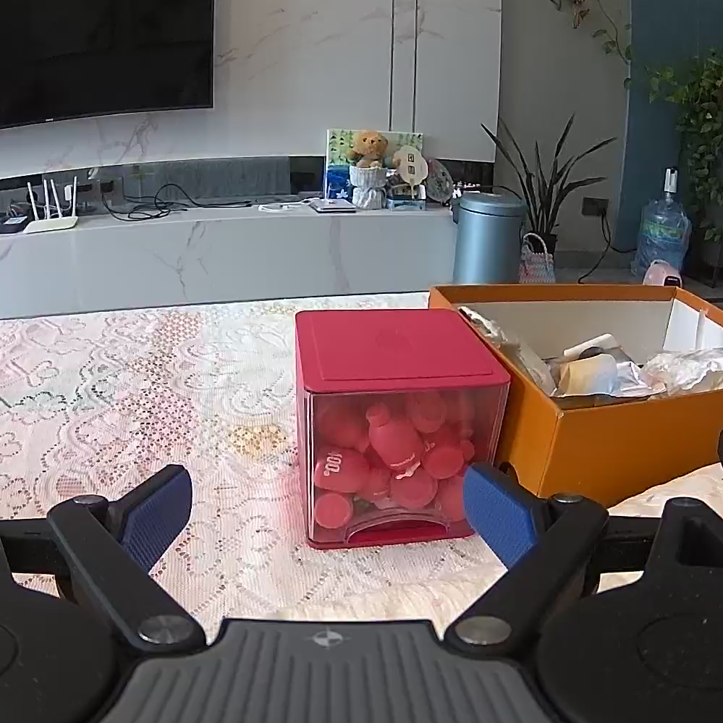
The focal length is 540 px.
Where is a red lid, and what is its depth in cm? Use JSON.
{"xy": [350, 352], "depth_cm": 31.3}
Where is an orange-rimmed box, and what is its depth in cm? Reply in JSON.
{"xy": [603, 453], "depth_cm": 27.2}
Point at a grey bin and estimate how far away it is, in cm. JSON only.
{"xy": [491, 221], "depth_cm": 173.1}
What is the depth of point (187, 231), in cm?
174.9
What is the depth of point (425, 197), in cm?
198.9
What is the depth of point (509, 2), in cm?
185.2
